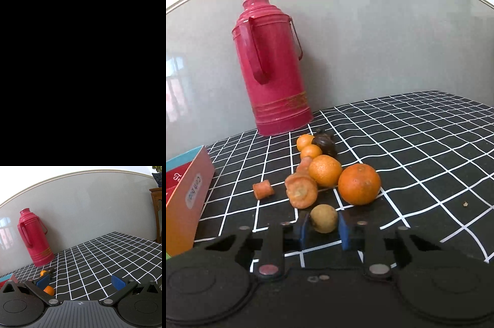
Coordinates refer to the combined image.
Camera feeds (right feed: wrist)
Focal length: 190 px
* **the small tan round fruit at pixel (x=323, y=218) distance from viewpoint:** 5.5 in
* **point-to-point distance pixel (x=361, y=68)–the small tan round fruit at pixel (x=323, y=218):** 20.6 in
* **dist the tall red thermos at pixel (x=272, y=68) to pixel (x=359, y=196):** 13.0 in
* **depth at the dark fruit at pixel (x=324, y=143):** 10.3 in
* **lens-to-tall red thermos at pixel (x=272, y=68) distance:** 13.8 in
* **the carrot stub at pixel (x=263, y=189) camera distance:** 8.3 in
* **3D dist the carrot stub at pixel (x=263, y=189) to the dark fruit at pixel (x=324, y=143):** 4.1 in
